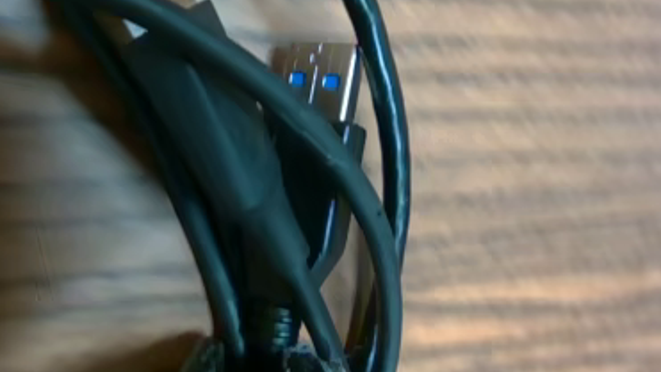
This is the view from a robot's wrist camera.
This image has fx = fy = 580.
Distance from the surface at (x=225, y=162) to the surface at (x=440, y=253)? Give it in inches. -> 2.4 inches.
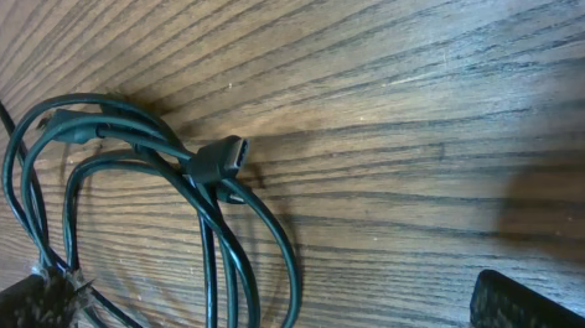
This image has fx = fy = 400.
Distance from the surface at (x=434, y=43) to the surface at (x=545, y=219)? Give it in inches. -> 2.1 inches.
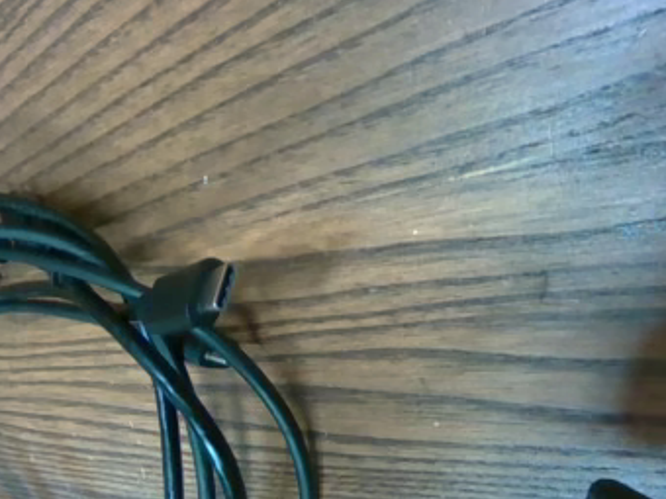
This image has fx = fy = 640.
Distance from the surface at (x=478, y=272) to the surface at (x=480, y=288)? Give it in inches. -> 0.1 inches.
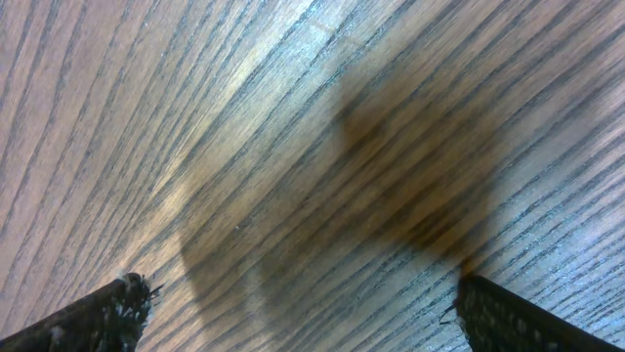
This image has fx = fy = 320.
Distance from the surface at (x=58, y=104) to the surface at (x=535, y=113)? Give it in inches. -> 5.9 inches.
